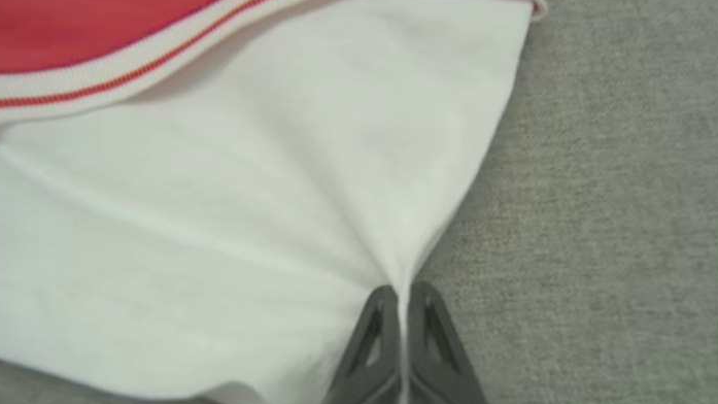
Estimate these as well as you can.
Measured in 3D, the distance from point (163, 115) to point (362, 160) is 5.2 centimeters.
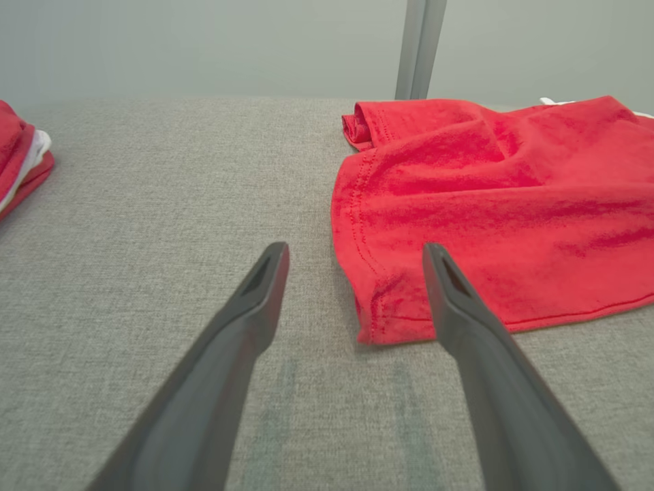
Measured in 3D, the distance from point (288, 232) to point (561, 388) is 15.3 centimeters.
